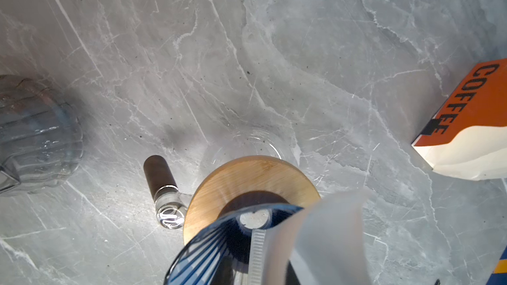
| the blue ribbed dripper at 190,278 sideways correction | Left: 0.03 m |
